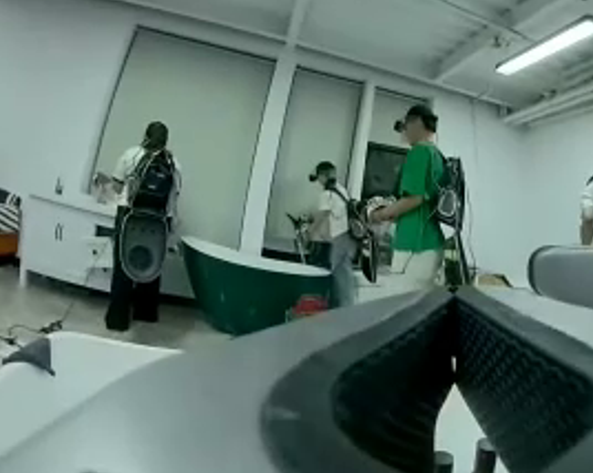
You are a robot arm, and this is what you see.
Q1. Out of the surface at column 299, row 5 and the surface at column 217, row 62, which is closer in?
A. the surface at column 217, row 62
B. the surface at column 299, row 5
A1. B

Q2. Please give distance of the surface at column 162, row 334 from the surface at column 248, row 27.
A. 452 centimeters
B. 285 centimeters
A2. B

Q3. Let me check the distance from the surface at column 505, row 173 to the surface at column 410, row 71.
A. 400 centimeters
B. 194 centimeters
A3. B

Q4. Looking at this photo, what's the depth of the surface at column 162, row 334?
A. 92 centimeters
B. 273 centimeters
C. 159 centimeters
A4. B

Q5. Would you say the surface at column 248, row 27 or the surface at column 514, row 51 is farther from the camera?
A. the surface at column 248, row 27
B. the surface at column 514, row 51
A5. A

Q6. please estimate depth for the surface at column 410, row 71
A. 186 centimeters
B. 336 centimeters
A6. B

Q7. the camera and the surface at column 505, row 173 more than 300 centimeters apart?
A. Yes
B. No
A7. A

